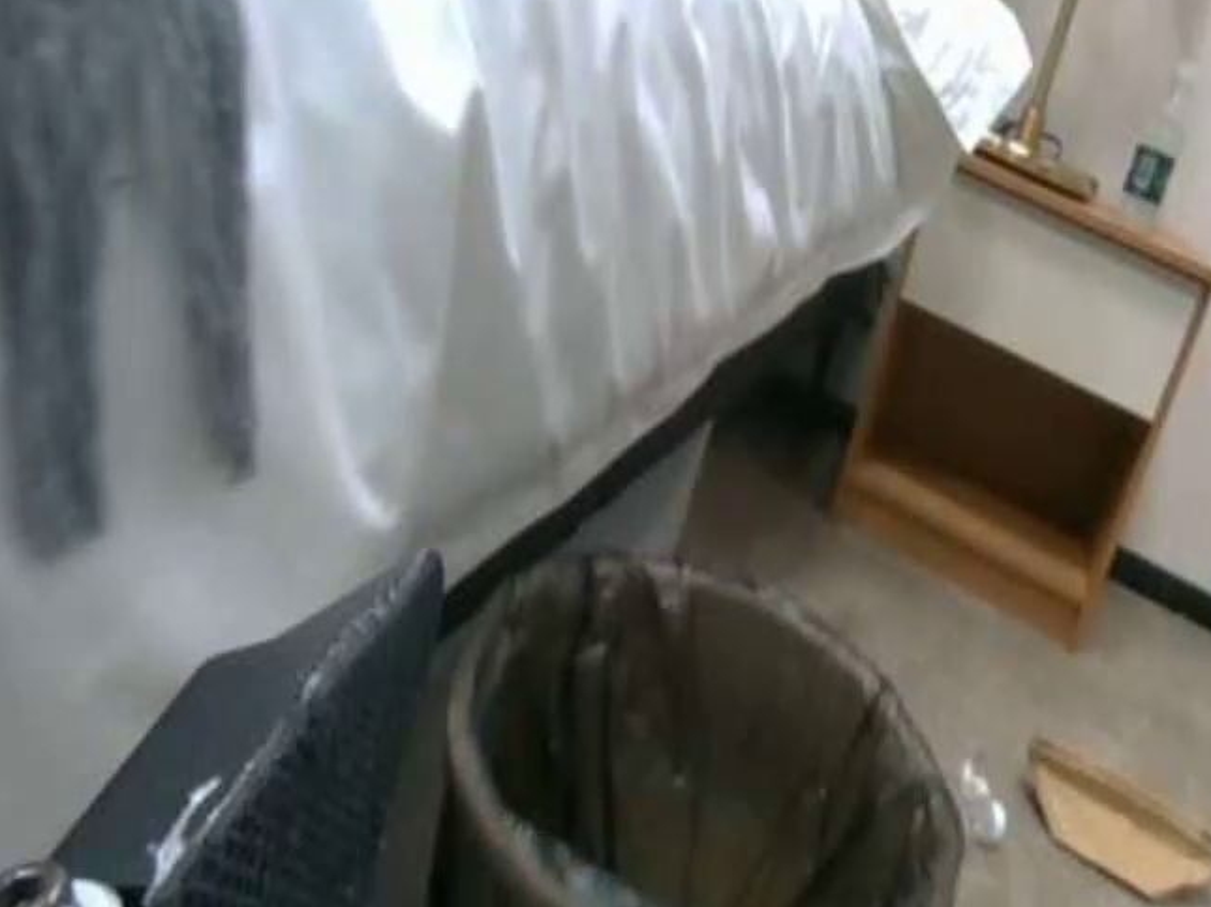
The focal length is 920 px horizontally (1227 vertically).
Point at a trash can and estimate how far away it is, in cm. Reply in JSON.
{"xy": [701, 838], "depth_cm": 56.9}
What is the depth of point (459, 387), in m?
0.36
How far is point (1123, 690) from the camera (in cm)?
124.4
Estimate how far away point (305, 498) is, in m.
0.28
